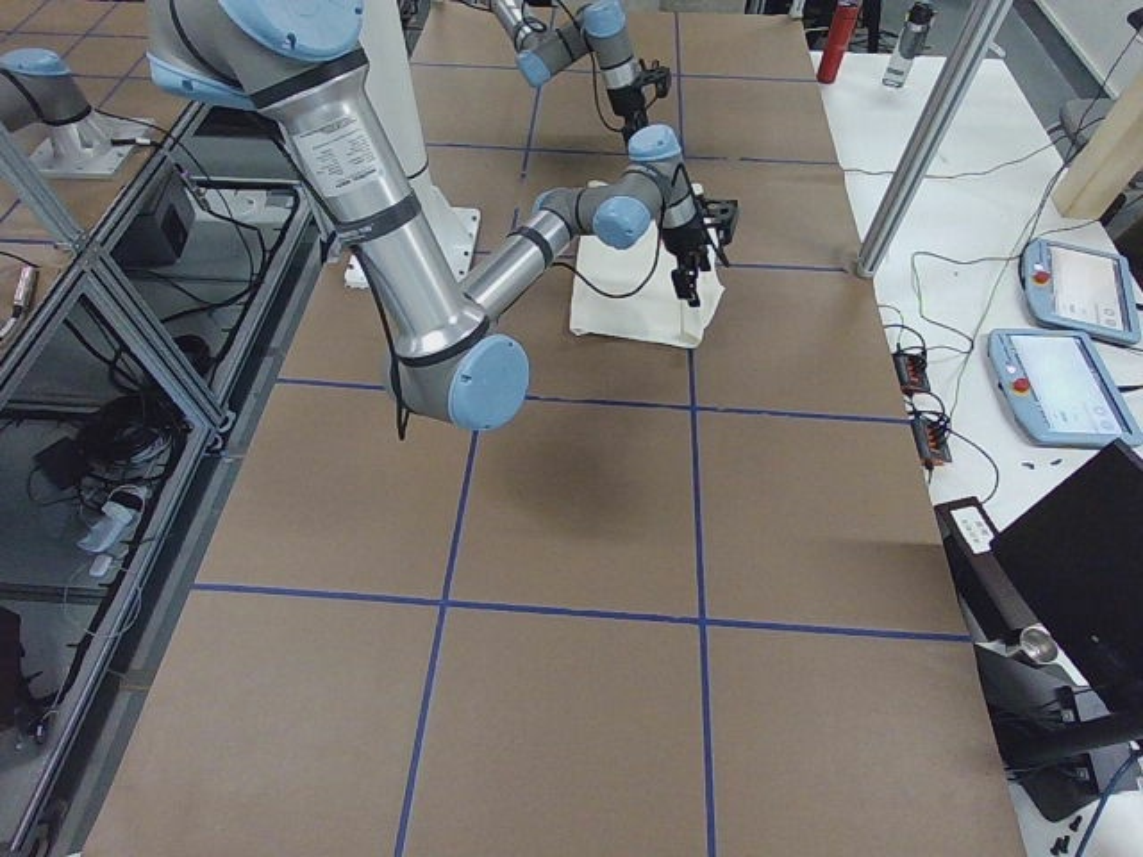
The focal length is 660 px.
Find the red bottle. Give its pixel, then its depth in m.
(840, 33), 1.975 m
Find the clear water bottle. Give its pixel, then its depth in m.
(911, 38), 1.977 m
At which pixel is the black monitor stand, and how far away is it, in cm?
(1052, 600), 93.1 cm
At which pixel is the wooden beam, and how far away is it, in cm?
(1109, 159), 158.3 cm
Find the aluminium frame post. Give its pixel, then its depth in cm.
(931, 147), 116.7 cm
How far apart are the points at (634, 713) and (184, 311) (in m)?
2.20
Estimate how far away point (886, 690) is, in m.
0.95
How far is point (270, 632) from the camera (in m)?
1.00
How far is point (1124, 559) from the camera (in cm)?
80.2
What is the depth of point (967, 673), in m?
0.96
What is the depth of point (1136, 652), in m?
0.82
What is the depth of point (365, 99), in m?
0.63
